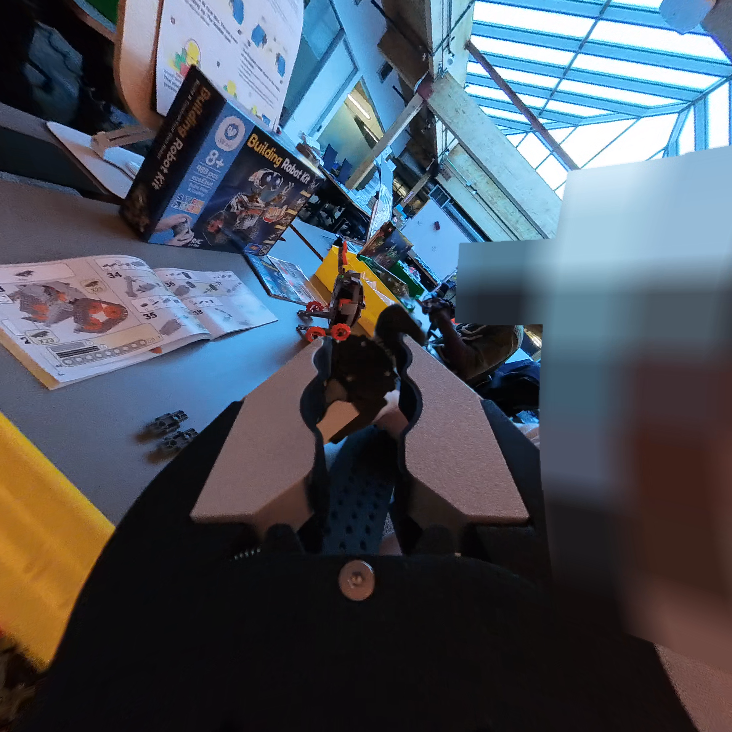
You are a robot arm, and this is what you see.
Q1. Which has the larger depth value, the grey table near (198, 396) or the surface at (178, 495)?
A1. the grey table near (198, 396)

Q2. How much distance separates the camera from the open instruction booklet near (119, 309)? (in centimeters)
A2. 32.3 cm

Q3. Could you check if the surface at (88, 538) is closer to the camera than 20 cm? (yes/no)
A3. yes

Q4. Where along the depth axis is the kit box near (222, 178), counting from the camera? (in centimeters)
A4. 45.5 cm

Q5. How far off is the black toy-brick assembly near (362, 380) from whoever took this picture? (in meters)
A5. 0.312 m

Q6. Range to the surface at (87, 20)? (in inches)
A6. 45.2 in

